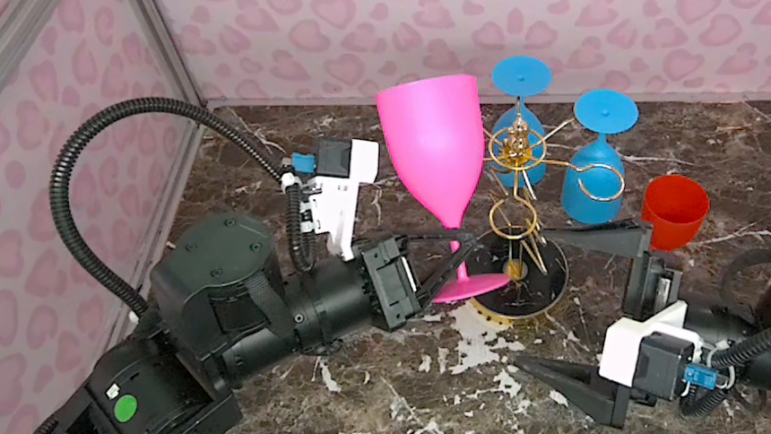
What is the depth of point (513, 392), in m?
0.887
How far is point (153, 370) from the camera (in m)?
0.424
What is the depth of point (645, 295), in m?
0.500
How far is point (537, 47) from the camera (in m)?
1.179
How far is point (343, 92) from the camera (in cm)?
126.0
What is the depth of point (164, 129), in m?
1.190
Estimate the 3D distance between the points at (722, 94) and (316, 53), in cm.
75.2
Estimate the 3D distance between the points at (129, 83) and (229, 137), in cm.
71.0
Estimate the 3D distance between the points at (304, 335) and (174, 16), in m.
0.847
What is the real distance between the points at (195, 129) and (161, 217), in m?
0.188
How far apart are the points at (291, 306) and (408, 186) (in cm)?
13.0
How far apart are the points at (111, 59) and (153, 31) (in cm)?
10.3
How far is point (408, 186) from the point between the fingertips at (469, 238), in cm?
6.6
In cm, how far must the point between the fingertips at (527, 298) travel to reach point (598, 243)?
7.2
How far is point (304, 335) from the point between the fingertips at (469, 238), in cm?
15.2
